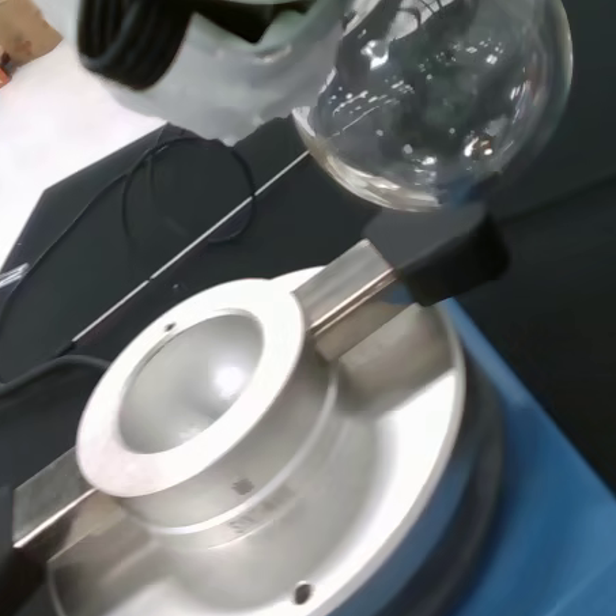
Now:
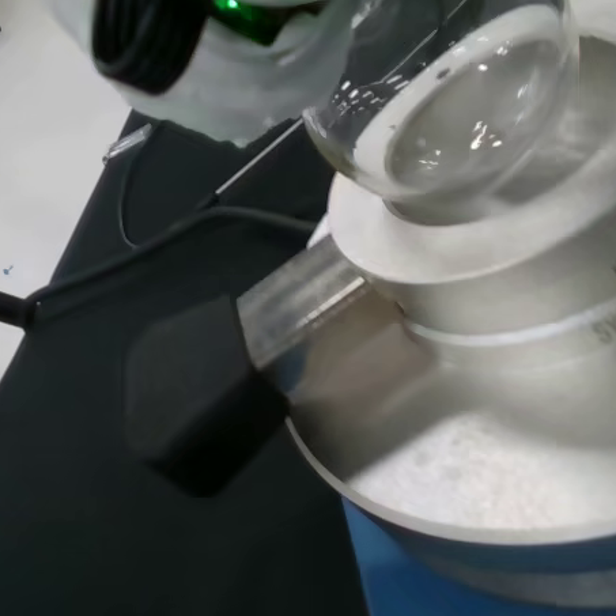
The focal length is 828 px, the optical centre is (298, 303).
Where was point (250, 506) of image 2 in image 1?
out of view
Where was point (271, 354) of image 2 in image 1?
[27, 536]
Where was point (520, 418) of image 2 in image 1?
[188, 584]
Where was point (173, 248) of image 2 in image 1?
[33, 388]
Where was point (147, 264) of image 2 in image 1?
[9, 402]
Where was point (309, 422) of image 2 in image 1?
[65, 581]
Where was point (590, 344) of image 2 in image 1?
[230, 534]
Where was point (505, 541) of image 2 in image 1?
out of view
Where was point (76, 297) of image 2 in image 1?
out of view
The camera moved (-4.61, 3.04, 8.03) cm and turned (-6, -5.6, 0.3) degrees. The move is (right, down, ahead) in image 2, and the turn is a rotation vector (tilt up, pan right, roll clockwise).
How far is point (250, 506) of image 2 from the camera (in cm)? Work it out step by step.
Same point in image 1: out of view, so can't triangulate
Estimated depth ≈ 30.9 cm
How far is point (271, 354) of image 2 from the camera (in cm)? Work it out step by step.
Same point in image 1: (27, 536)
Lens distortion: small
Corrected for the turn = (27, 536) rotated by (6, 5.6, -0.3) degrees = (120, 441)
Parallax in x = 120 - 271 = -151 px
Pixels from centre = 120 - 298 = -178 px
Depth = (focal length · move right - pixels from centre · move ahead) / parallax = (828 · (-4.61) - (-178) · 8.03) / (-151) = (-3817.08 - (-1429.34)) / (-151) = -2387.74 / (-151) = 15.8 cm
